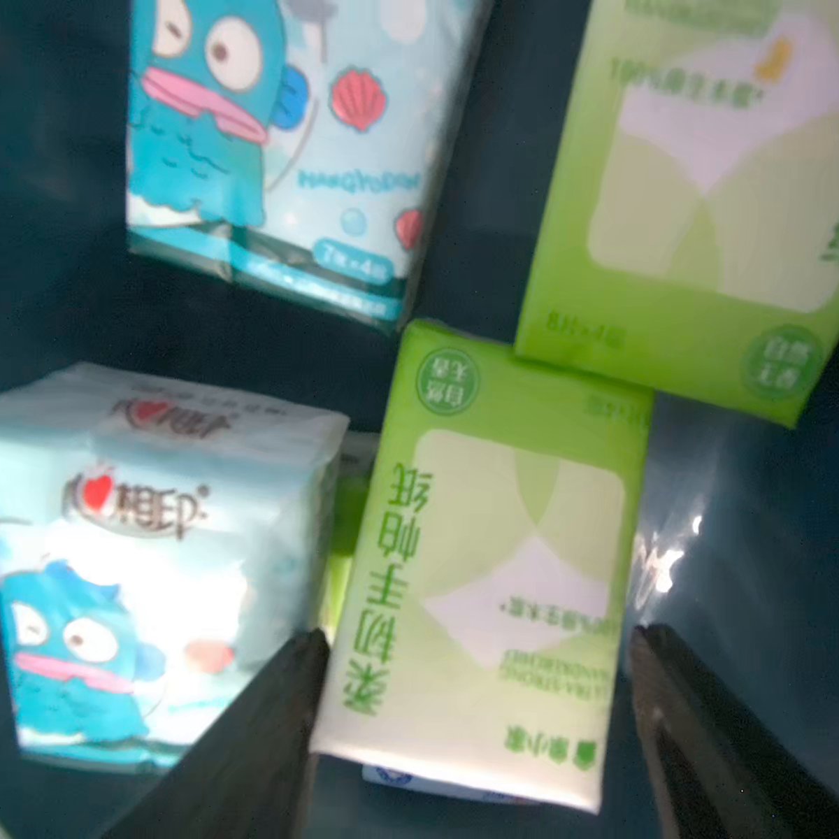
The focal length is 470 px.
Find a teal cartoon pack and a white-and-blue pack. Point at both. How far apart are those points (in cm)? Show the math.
Teal cartoon pack: at (295, 103), depth ≈ 7.4 cm
White-and-blue pack: at (159, 487), depth ≈ 7.2 cm
Gap across the image ≈ 5.9 cm
Depth gap = 7.4 − 7.2 = 0.2 cm
Total distance = √(gap across the image² + depth gap²) = √(5.9² + 0.2²) = 5.9 cm
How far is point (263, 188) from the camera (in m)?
0.08
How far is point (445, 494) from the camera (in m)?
0.08
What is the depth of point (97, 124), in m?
0.08
